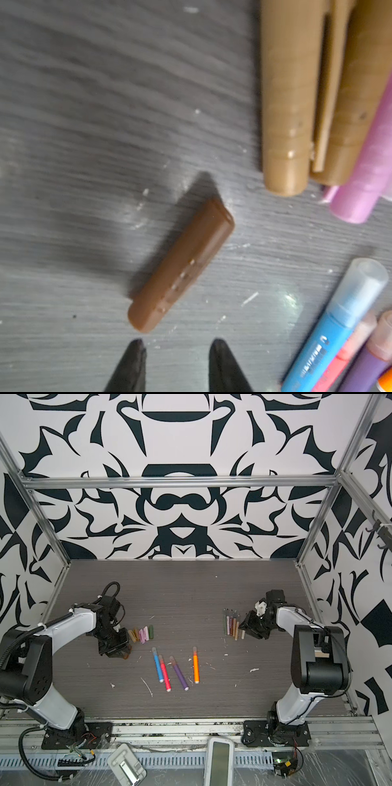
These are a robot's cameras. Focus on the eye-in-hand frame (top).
Question: How far is the loose brown cap seen at column 180, row 268 from where the picture was taken? Don't use digits.
Answer: four inches

Question: Quick check: the loose brown cap seen at column 180, row 268 wider than 1.3 inches?
Answer: no

